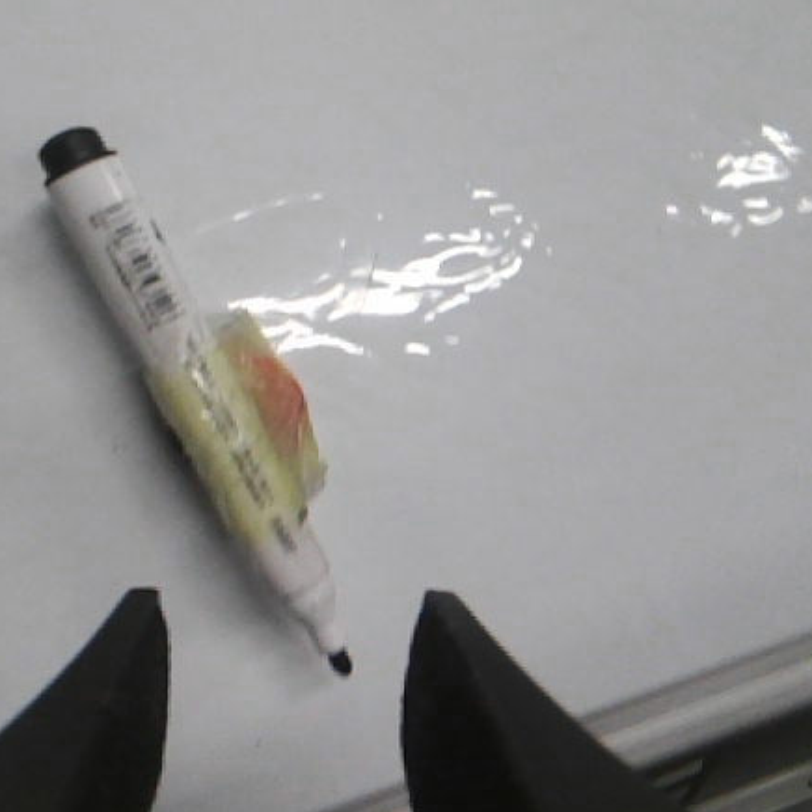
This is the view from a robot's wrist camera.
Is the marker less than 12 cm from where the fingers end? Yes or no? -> yes
